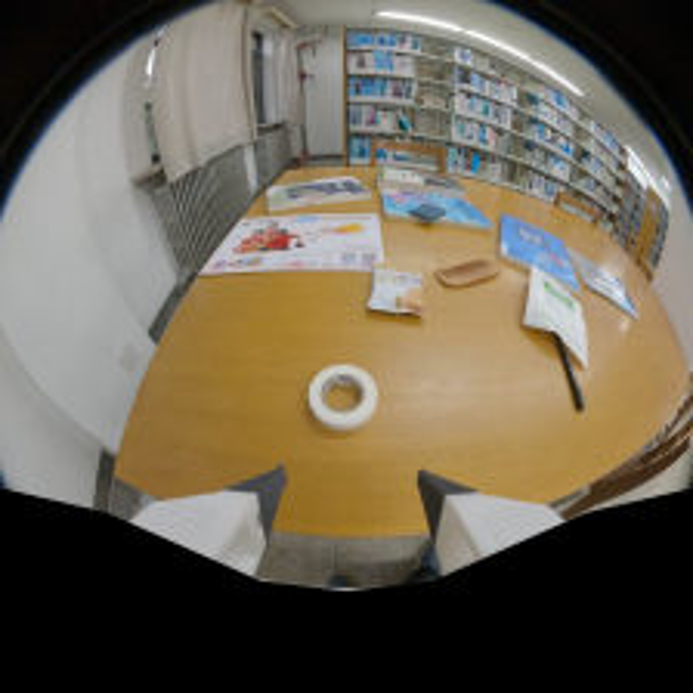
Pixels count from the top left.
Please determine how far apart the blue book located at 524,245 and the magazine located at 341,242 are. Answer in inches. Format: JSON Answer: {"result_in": 16.1}
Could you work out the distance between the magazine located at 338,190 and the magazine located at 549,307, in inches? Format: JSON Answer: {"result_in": 22.2}
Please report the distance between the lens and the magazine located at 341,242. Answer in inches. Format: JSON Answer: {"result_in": 18.0}
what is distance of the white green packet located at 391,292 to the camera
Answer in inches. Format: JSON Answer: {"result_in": 13.9}
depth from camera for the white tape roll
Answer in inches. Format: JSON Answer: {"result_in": 9.5}
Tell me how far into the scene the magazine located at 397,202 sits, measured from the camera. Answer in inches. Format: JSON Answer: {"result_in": 22.4}
